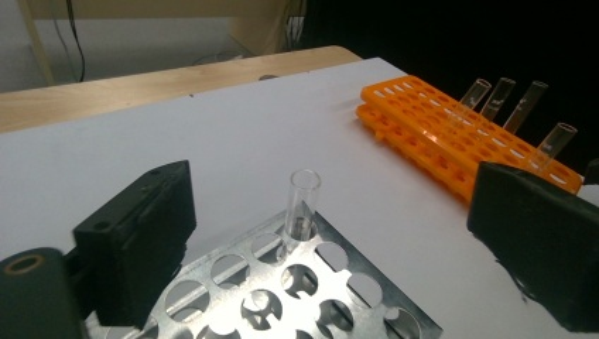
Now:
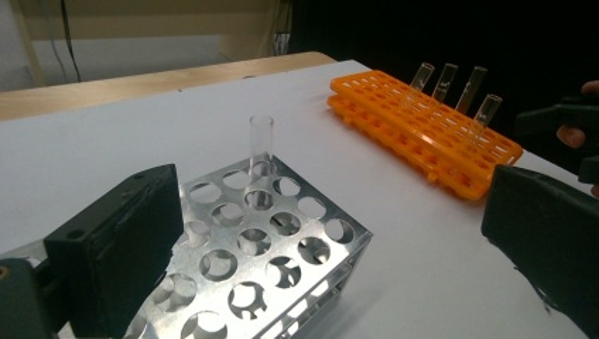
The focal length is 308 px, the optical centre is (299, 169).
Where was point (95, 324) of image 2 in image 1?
on the gripper
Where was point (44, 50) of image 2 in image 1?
[46, 27]
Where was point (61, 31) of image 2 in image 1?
[64, 11]
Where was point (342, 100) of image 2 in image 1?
[372, 111]
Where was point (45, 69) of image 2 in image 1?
[48, 50]
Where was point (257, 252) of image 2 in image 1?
out of view
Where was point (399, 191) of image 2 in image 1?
[440, 226]
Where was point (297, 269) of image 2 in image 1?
out of view
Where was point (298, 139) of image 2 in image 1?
[325, 158]
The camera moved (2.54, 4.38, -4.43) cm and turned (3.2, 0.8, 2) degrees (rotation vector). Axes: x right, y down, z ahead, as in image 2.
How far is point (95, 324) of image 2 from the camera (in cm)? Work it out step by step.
Same point in image 1: it moves with the camera, so can't triangulate
Depth by eye ≈ 5.8 cm
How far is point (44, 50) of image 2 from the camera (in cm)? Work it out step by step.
Same point in image 1: (46, 27)
Lens distortion: small
Without the rotation = (46, 27) rotated by (-3.2, -0.8, -2) degrees = (40, 55)
Disparity in y = 55 - 50 = 5 px, too small to triangulate
Depth by eye ≈ 122.8 cm
